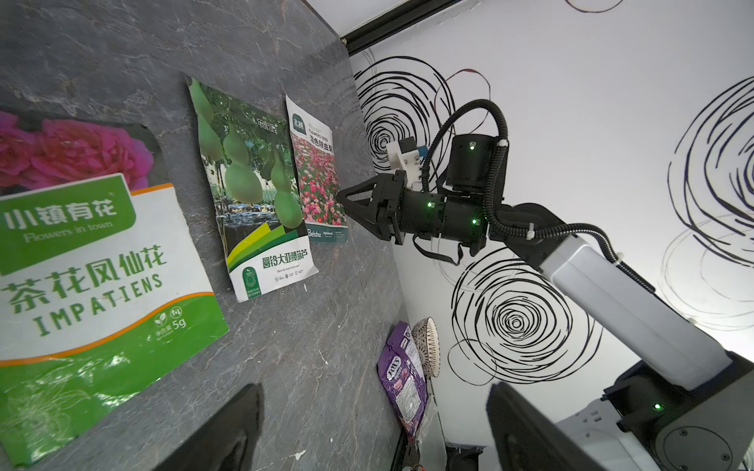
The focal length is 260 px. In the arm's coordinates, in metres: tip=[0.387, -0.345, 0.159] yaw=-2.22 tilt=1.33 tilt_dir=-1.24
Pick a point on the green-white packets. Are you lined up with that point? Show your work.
Green-white packets: at (101, 265)
Spot straight below the gripper: (134, 386)
Error right in the picture ≈ -0.036 m
Error up in the picture ≈ 0.054 m
Picture right, in the arm's axes = (cos(yaw), sin(yaw)) = (cos(-2.22), sin(-2.22)) = (-0.605, -0.797)
Picture up, in the arm's axes = (-sin(yaw), cos(yaw)) = (0.797, -0.605)
Move = error right * picture right + error up * picture up = -0.036 * (-0.605, -0.797) + 0.054 * (0.797, -0.605) = (0.065, -0.004) m
Goal = tip + move = (0.387, -0.345) + (0.065, -0.004) = (0.452, -0.349) m
Distance to move = sqrt(0.065^2 + (-0.004)^2) = 0.065 m
Lined up (within 0.02 m)? 0.065 >= 0.02, so no
